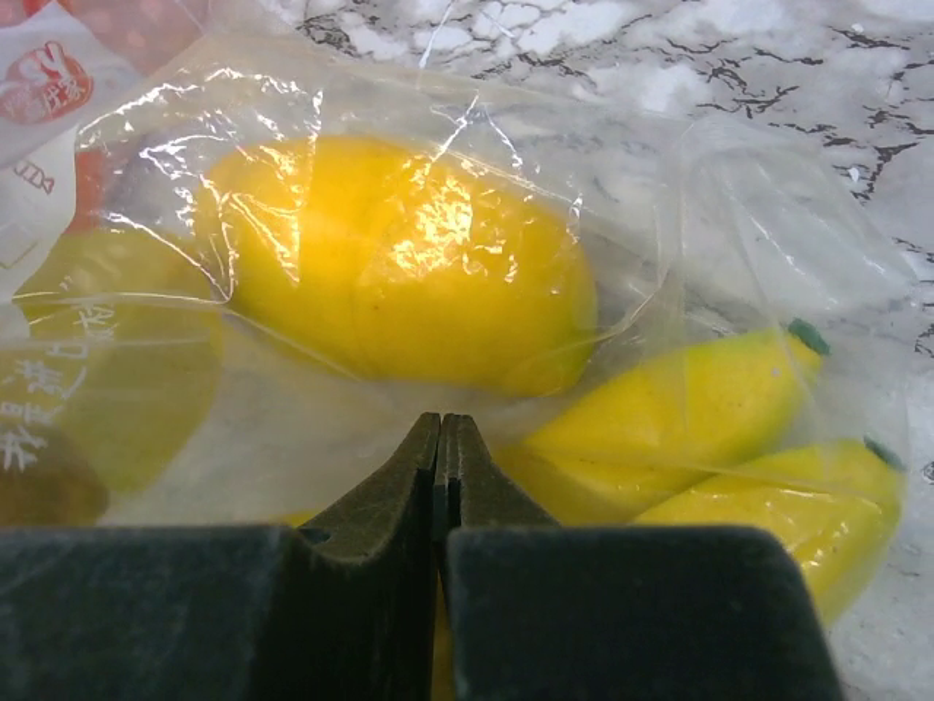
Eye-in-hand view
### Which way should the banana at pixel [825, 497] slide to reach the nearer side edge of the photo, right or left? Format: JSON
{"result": "right"}

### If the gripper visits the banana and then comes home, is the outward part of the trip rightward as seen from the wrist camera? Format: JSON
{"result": "yes"}

